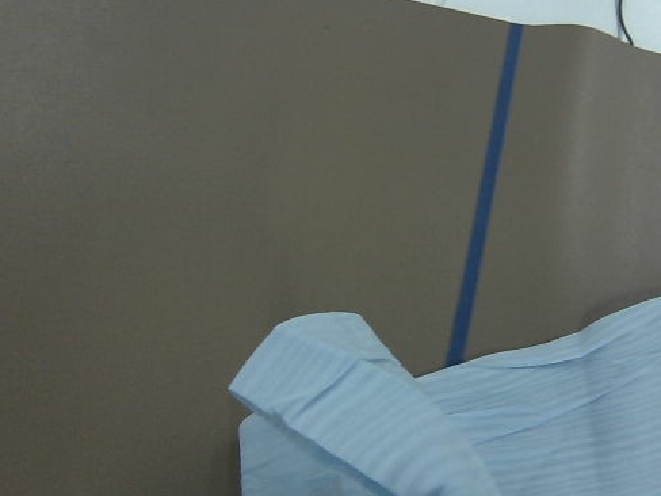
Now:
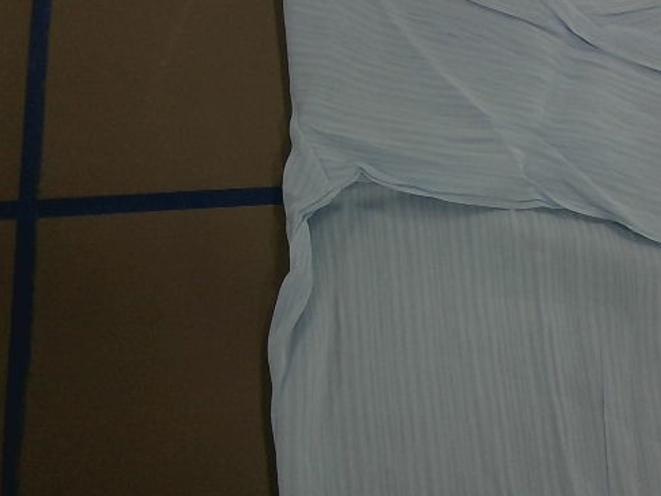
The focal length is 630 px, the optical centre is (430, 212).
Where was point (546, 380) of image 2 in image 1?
out of view
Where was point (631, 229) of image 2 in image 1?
out of view
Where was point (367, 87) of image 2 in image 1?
out of view
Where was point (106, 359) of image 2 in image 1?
out of view
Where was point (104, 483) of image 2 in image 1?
out of view
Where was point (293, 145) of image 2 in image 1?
out of view
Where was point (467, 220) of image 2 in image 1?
out of view
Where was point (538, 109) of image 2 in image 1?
out of view
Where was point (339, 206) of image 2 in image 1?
out of view
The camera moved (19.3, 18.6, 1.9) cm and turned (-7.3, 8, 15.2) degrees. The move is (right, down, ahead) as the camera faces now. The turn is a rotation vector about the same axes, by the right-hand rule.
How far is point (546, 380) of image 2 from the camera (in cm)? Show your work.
Match in image 1: out of view, so can't triangulate
Estimated depth ≈ 32.7 cm
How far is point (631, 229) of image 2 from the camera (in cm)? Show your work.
Match in image 1: out of view, so can't triangulate
Estimated depth ≈ 35.5 cm
